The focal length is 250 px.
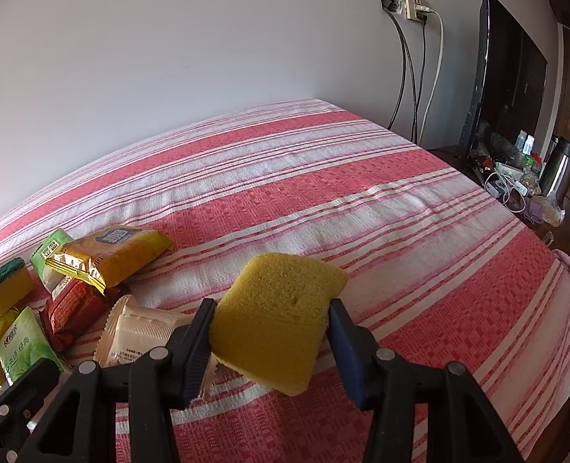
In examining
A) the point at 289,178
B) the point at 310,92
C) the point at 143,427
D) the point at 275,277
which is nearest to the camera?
the point at 143,427

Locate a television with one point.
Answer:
[507,79]

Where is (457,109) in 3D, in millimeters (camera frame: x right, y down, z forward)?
(614, -434, 666)

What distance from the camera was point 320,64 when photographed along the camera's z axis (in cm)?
42.9

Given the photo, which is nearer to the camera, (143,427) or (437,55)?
(143,427)

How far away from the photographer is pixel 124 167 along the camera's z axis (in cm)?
30.1

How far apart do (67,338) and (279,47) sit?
0.507m

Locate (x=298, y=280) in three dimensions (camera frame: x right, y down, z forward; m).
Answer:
(0.006, 0.023, 0.115)

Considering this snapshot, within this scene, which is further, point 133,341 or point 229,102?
point 229,102

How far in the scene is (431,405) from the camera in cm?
6.0

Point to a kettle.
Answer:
(561, 166)

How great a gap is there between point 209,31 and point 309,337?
17.86 inches

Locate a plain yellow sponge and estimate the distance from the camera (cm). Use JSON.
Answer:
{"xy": [278, 318], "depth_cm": 10.0}

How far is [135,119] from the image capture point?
0.351m

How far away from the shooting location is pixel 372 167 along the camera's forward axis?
24.8 centimetres

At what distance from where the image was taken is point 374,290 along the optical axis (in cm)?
14.2

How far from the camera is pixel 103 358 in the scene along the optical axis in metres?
0.096

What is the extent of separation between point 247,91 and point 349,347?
17.91 inches

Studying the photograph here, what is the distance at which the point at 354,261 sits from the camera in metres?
0.159

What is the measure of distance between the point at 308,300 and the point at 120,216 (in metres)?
0.206
